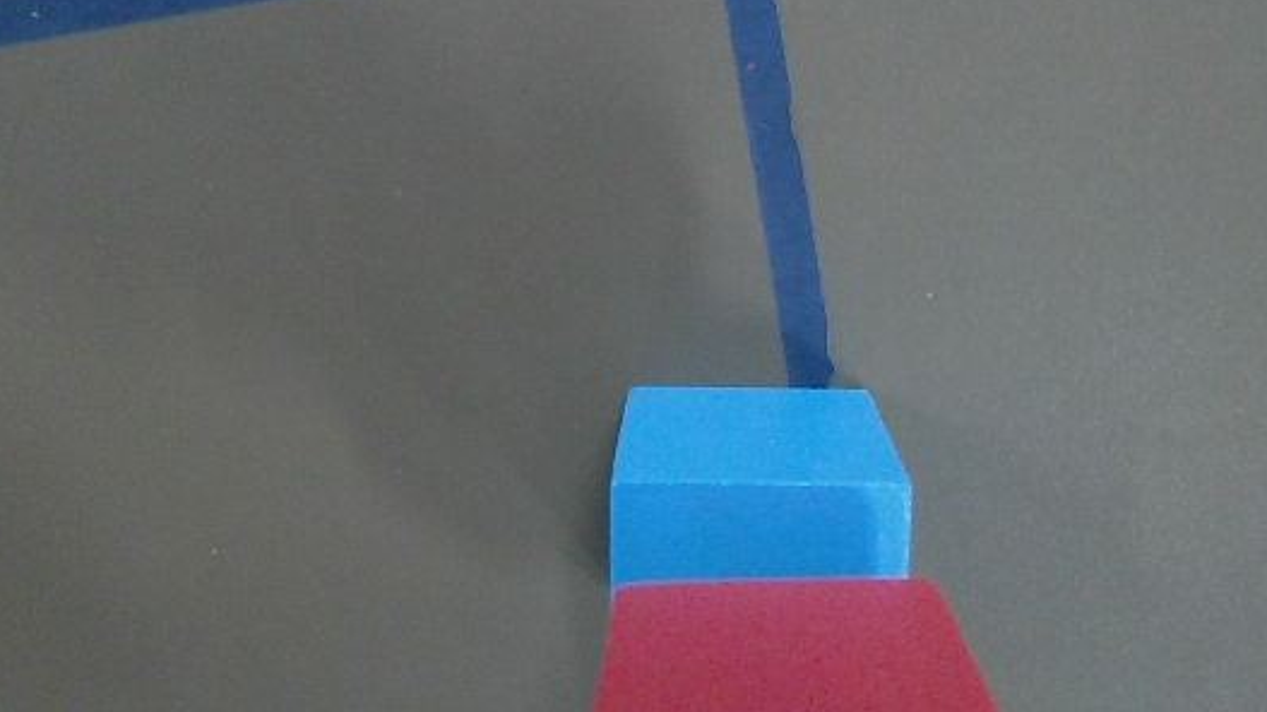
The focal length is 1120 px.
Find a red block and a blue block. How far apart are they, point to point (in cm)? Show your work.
Red block: at (744, 686), depth ≈ 13.8 cm
Blue block: at (739, 482), depth ≈ 17.5 cm
Difference across the image ≈ 1.6 cm
Depth difference = 17.5 - 13.8 = 3.7 cm
Total distance = √(difference across the image² + depth difference²) = √(1.6² + 3.7²) = 4.0 cm
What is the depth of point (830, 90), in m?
0.22
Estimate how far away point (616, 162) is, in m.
0.22
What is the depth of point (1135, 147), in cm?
22.4
